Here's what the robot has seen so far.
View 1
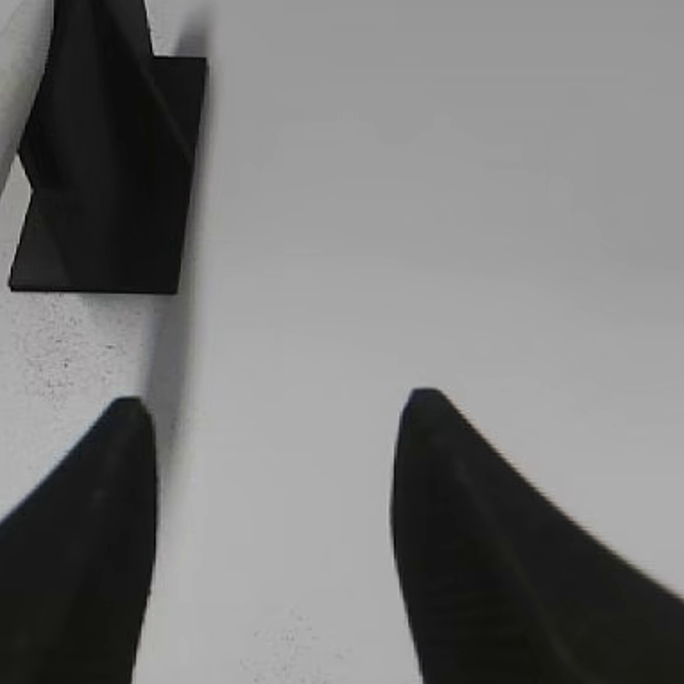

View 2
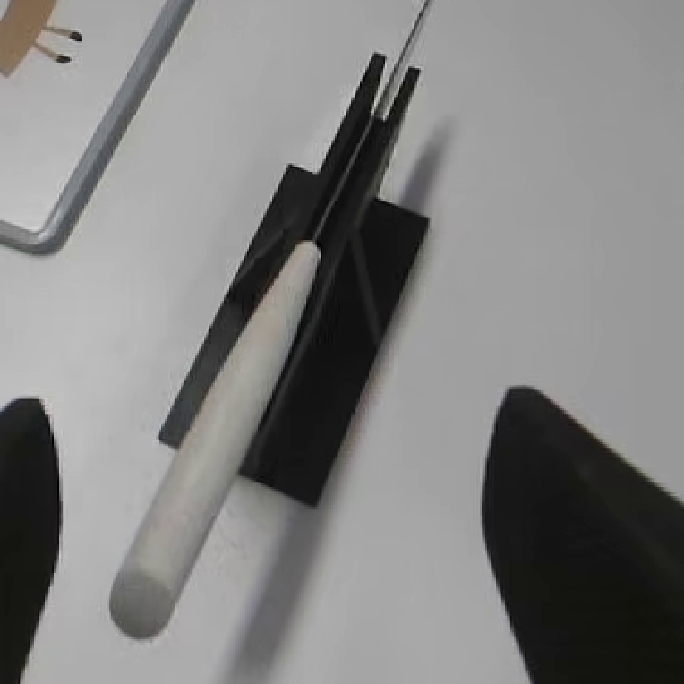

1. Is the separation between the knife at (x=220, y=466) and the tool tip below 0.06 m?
No.
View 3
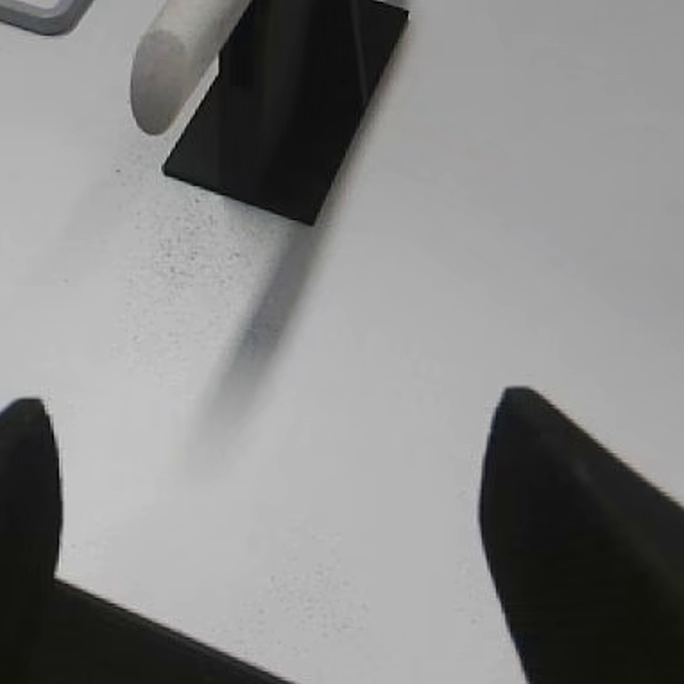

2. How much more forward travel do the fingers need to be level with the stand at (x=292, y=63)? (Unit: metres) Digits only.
0.286
